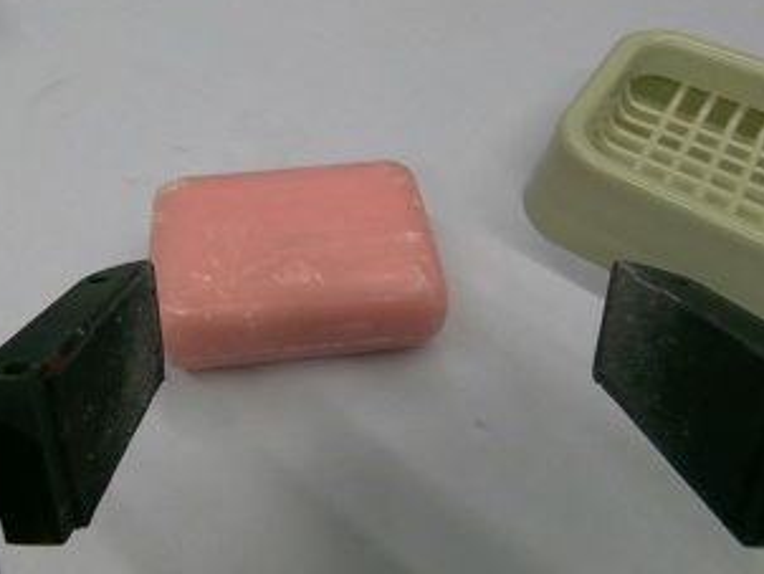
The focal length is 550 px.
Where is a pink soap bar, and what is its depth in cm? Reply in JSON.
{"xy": [294, 254], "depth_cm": 14.2}
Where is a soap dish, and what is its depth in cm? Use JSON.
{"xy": [702, 178], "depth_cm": 17.3}
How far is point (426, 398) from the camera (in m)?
0.149
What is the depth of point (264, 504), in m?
0.134
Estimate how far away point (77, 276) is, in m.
0.173
